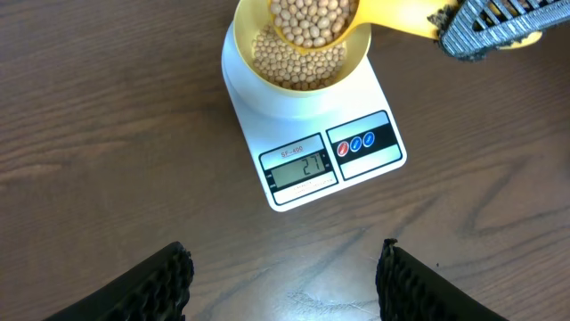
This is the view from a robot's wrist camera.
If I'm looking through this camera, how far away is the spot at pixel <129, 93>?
Estimated at 32.2 centimetres.
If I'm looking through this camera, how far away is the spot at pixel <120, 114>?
Estimated at 31.8 centimetres.
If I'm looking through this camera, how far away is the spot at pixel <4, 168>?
Estimated at 30.6 centimetres.
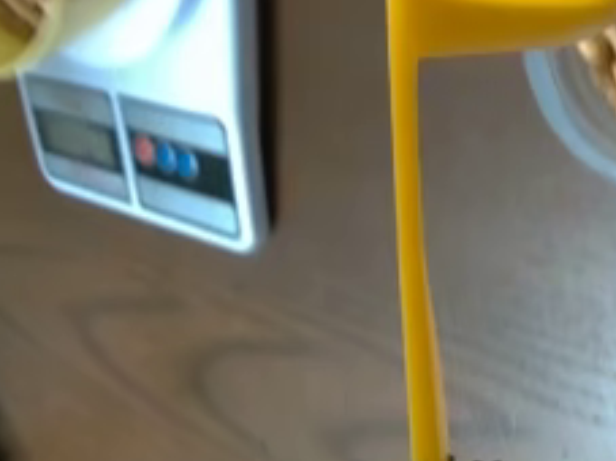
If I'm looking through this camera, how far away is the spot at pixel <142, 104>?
Estimated at 39.9 centimetres.
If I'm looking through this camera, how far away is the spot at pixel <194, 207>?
Estimated at 40.3 centimetres.
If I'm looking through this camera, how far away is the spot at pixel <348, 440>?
Estimated at 40.3 centimetres.
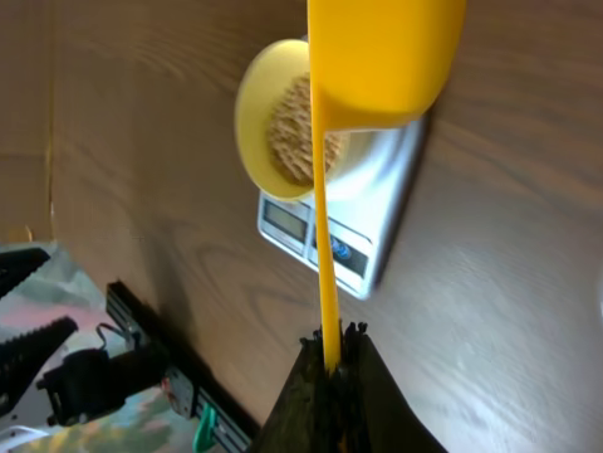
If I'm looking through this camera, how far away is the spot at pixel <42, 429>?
Estimated at 50.9 centimetres.
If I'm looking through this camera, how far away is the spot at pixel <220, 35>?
Estimated at 48.1 centimetres.
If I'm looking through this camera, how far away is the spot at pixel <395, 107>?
Estimated at 10.7 centimetres.
